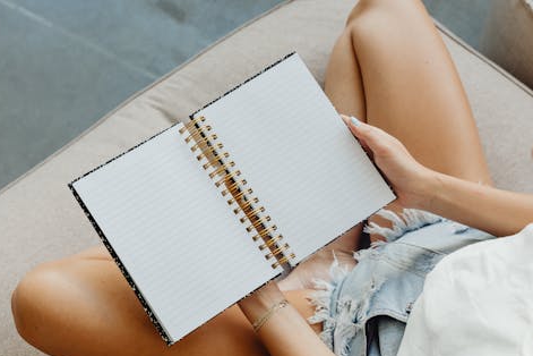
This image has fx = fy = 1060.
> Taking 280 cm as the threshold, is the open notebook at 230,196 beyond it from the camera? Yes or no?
No.
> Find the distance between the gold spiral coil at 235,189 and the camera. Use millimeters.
1220
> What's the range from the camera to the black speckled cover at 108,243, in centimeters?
117.4
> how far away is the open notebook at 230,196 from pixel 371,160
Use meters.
0.187
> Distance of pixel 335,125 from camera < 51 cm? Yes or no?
No.
